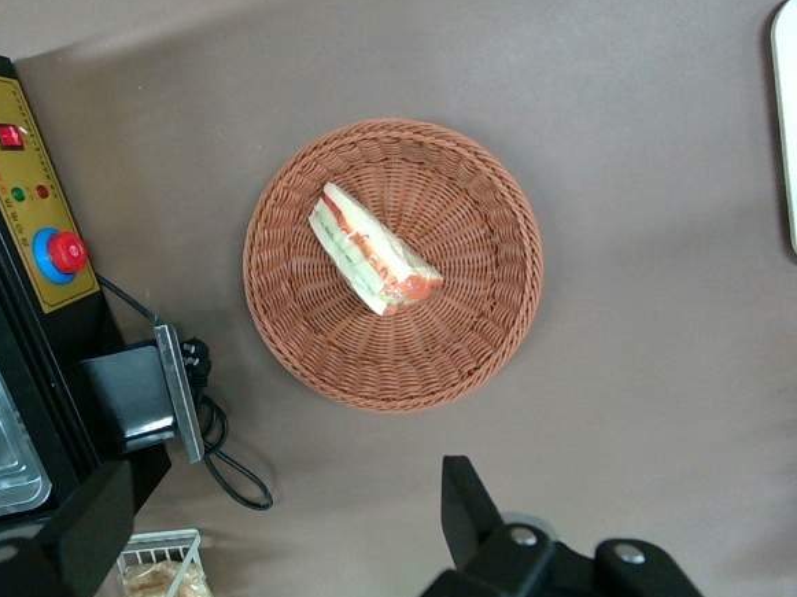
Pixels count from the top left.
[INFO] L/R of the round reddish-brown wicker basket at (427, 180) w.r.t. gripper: Right.
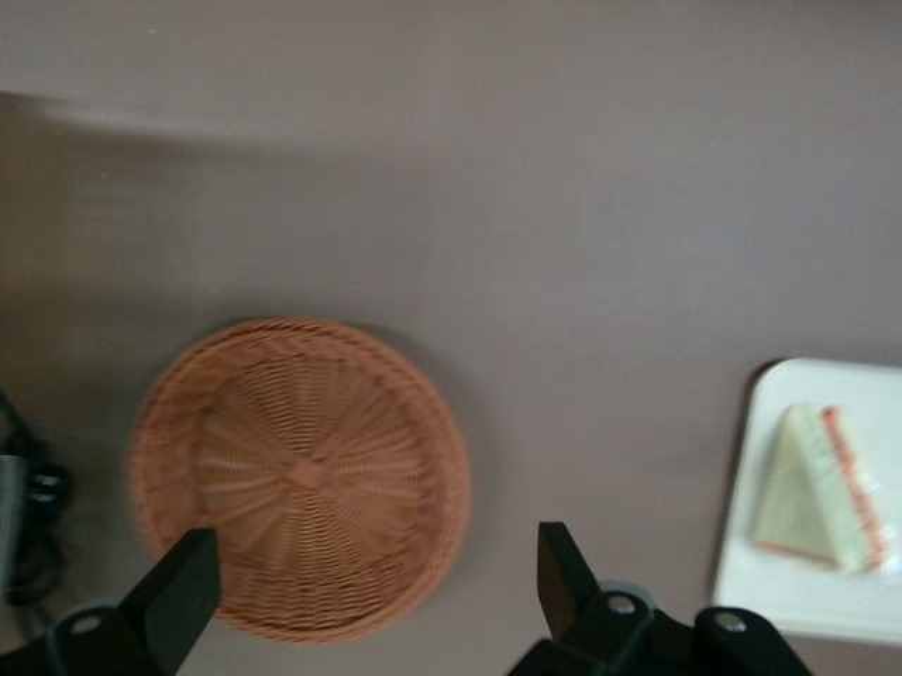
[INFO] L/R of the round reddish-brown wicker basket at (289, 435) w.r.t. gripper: Left.
